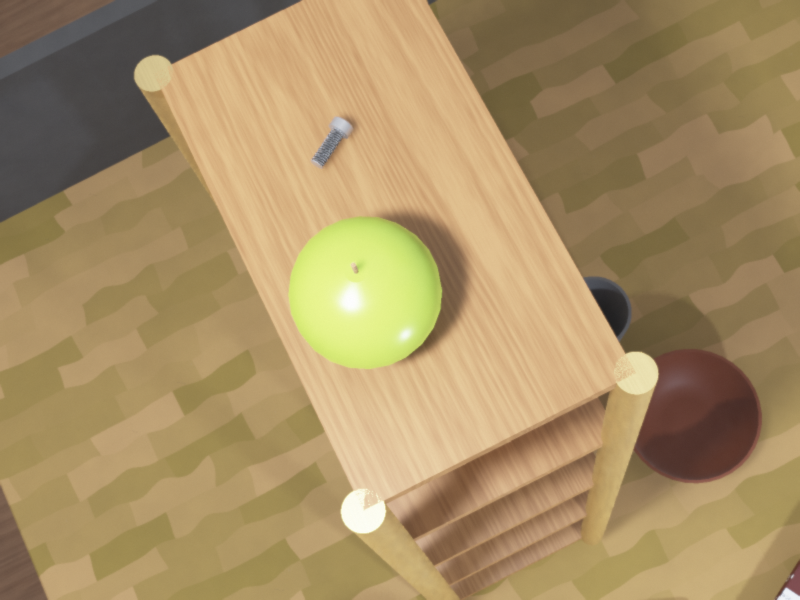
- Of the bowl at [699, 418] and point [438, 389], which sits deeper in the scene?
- The bowl at [699, 418]
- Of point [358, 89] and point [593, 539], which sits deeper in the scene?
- Point [593, 539]
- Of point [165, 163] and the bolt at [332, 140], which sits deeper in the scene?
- Point [165, 163]
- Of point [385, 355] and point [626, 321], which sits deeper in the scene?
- Point [626, 321]
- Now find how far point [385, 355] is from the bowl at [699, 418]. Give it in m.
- 0.75m
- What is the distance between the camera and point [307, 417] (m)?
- 1.38m
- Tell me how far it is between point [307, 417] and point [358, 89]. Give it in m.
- 0.68m
